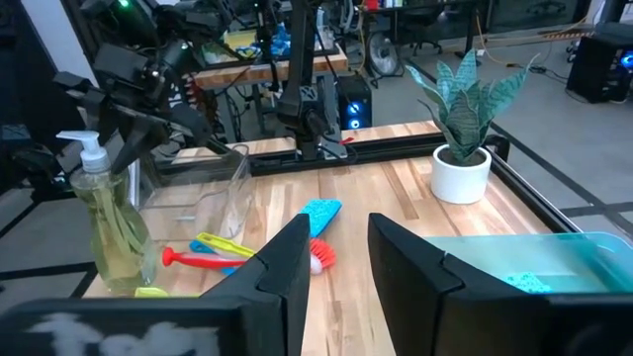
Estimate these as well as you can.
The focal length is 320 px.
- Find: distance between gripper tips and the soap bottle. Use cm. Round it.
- about 43 cm
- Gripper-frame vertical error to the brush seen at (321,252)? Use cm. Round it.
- down: 21 cm
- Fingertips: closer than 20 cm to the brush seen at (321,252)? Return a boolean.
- false
